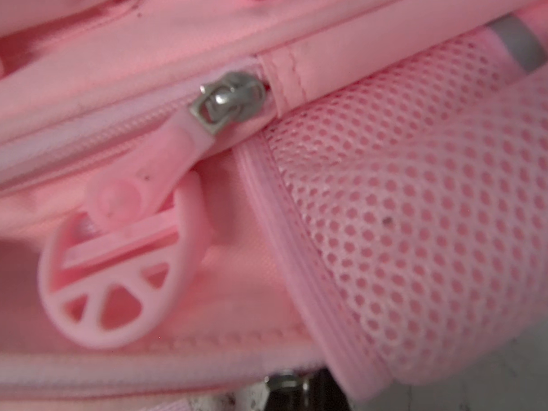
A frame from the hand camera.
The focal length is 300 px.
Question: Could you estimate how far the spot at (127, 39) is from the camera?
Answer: 82 millimetres.

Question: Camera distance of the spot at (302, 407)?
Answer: 74 millimetres.

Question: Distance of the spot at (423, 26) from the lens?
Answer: 72 millimetres.

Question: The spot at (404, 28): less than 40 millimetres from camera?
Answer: No.

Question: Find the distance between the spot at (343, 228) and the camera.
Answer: 70 millimetres.

